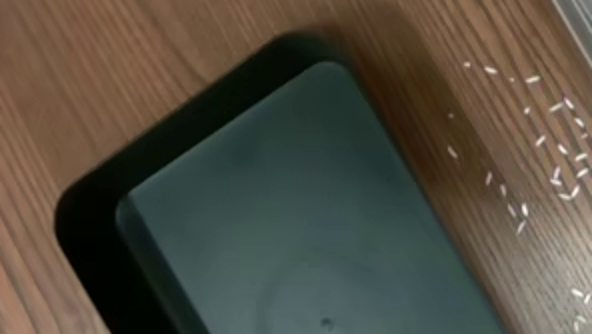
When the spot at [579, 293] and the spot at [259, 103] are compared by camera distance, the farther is the spot at [259, 103].
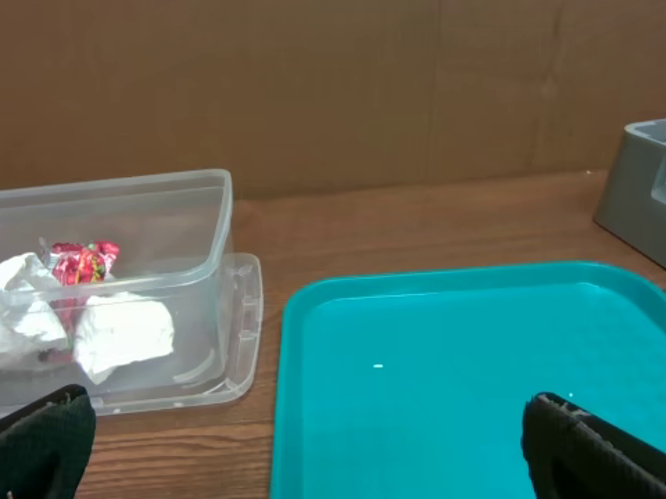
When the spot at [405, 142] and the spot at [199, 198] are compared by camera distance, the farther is the spot at [405, 142].
